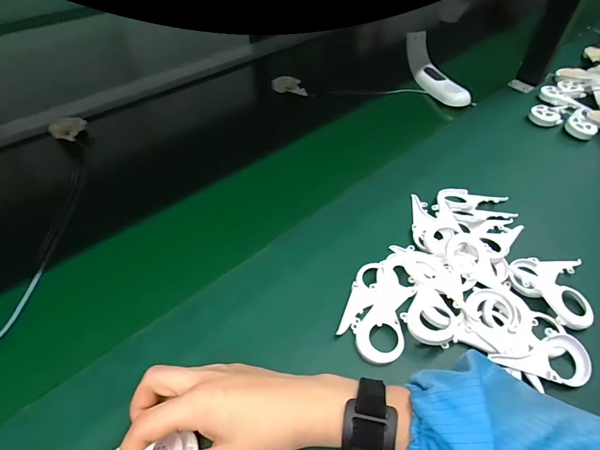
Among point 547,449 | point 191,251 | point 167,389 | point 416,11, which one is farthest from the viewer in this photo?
point 416,11

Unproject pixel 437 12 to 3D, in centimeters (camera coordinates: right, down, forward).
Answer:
(36.9, -56.4, 92.7)

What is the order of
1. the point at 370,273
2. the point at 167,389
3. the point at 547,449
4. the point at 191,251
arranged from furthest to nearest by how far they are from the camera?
the point at 191,251 > the point at 370,273 > the point at 167,389 > the point at 547,449

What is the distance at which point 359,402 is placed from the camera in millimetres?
242

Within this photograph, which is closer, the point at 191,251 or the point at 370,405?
the point at 370,405

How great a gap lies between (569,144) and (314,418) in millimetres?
602

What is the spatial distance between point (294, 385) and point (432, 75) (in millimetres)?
629

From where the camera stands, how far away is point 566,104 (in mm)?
593

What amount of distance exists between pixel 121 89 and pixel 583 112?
78.9 cm

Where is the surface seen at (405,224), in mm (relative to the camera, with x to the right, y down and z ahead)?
(130, -1, 428)

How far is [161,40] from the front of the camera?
3.209 feet

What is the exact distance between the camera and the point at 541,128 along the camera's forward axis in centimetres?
57.8

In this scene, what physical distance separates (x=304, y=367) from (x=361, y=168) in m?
0.293

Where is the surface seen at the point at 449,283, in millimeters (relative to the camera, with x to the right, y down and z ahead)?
(158, 61, 364)

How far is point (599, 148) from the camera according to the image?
526 mm

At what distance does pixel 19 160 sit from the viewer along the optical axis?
1.279 meters

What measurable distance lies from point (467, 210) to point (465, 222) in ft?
0.071

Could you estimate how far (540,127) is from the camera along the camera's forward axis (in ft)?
1.883

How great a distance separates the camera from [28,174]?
4.374ft

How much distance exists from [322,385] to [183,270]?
29.2cm

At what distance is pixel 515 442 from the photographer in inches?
8.68

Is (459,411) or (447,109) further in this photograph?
(447,109)

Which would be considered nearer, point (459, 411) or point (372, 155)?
point (459, 411)
